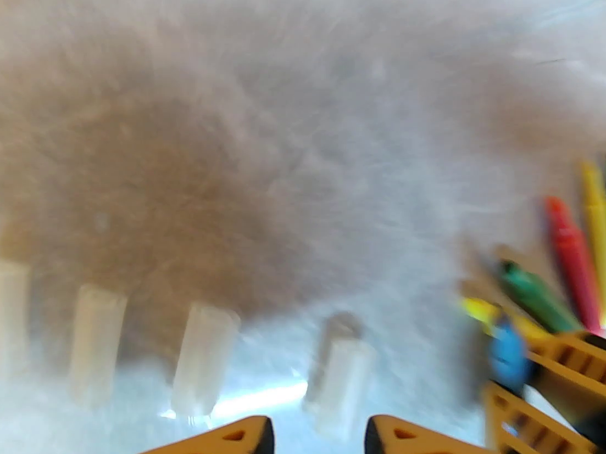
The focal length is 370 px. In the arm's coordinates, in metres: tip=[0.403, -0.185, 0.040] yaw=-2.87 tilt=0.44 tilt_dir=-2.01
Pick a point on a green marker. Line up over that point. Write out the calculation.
Green marker: at (528, 291)
Spot straight below the gripper: (264, 364)
Gap right in the picture ≈ 0.116 m
Gap up in the picture ≈ 0.018 m
Picture right, in the arm's axes = (cos(yaw), sin(yaw)) = (cos(-2.87), sin(-2.87)) = (-0.963, -0.268)
Picture up, in the arm's axes = (-sin(yaw), cos(yaw)) = (0.268, -0.963)
Move = gap right * picture right + gap up * picture up = 0.116 * (-0.963, -0.268) + 0.018 * (0.268, -0.963) = (-0.107, -0.048) m
Target = tip + move = (0.403, -0.185) + (-0.107, -0.048) = (0.296, -0.233) m
Distance to move = sqrt((-0.107)^2 + (-0.048)^2) = 0.117 m
Lined up before moving (within 0.02 m)? 0.117 >= 0.02, so no
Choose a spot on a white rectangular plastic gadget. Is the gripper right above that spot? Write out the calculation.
White rectangular plastic gadget: at (100, 308)
Spot straight below the gripper: (264, 364)
Gap right in the picture ≈ -0.053 m
Gap up in the picture ≈ 0.023 m
Picture right, in the arm's axes = (cos(yaw), sin(yaw)) = (cos(-2.87), sin(-2.87)) = (-0.963, -0.268)
Picture up, in the arm's axes = (-sin(yaw), cos(yaw)) = (0.268, -0.963)
Move = gap right * picture right + gap up * picture up = -0.053 * (-0.963, -0.268) + 0.023 * (0.268, -0.963) = (0.057, -0.008) m
Target = tip + move = (0.403, -0.185) + (0.057, -0.008) = (0.460, -0.193) m
Distance to move = sqrt(0.057^2 + (-0.008)^2) = 0.058 m
Lined up (within 0.02 m)? 0.058 >= 0.02, so no
